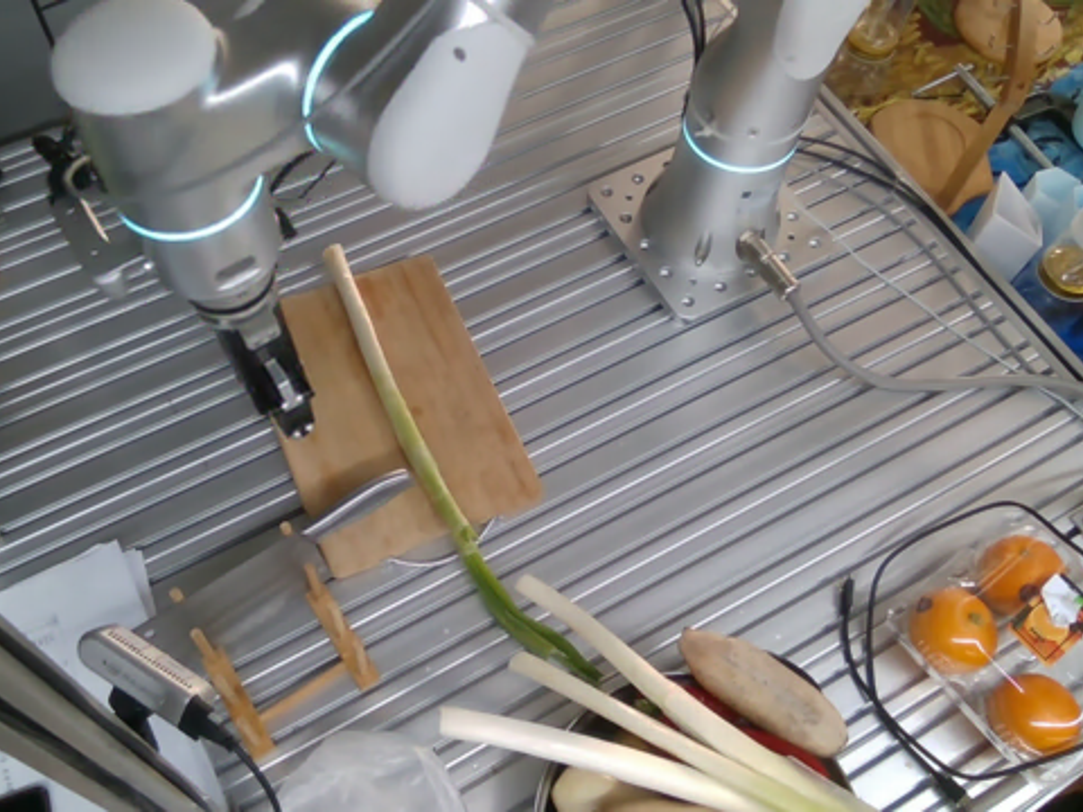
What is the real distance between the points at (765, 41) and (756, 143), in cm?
12.7
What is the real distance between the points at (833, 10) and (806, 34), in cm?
2.9
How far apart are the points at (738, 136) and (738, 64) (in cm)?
8.3
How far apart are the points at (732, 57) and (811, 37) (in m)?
0.09
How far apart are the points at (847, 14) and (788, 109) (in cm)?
11.0
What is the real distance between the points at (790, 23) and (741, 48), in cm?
7.6
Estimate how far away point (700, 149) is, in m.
1.10
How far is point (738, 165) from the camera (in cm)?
108.3
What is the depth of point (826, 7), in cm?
89.3
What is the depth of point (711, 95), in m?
1.03
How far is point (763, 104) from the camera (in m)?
1.01
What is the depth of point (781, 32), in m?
0.92
